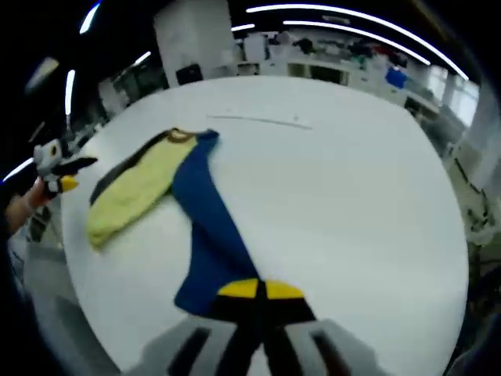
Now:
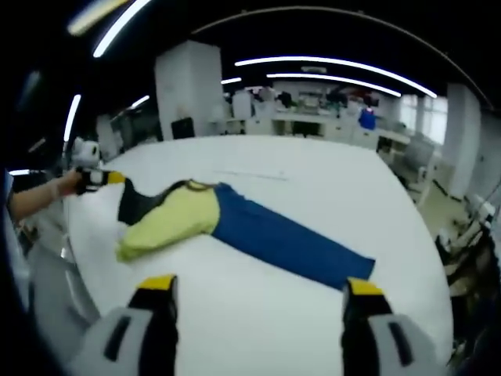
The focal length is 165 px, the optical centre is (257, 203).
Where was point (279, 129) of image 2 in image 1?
[297, 73]
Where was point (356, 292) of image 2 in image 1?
on the gripper
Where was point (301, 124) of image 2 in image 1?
[322, 70]
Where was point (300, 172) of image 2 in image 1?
[321, 118]
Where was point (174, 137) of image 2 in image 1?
[180, 83]
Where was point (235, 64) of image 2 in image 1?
[246, 11]
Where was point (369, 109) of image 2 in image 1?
[396, 68]
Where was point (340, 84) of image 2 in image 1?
[365, 38]
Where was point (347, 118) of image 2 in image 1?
[373, 71]
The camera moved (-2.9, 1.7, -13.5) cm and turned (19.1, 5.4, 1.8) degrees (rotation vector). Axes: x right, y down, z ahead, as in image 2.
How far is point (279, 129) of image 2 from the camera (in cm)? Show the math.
Same point in image 1: (297, 73)
Lens distortion: too large to triangulate
Depth ≈ 261.2 cm
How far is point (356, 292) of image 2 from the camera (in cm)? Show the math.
Same point in image 1: it moves with the camera, so can't triangulate
Depth ≈ 7.6 cm
